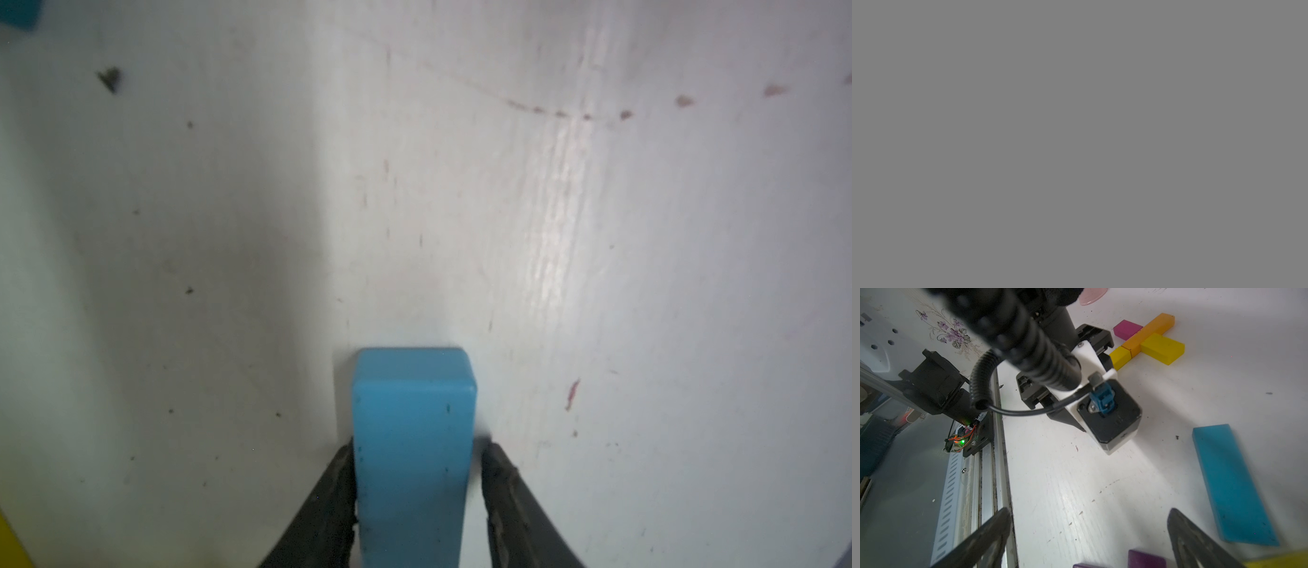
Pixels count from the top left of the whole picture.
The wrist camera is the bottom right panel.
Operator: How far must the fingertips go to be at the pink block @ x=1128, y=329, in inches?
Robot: 12.3 in
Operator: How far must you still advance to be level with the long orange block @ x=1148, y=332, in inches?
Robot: 9.6 in
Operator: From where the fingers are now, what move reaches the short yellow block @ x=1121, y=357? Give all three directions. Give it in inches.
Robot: right: 2.3 in, then up: 2.7 in, then forward: 8.7 in
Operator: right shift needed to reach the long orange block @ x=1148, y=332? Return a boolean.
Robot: true
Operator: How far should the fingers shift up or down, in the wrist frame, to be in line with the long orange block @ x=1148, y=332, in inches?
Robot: up: 4.1 in
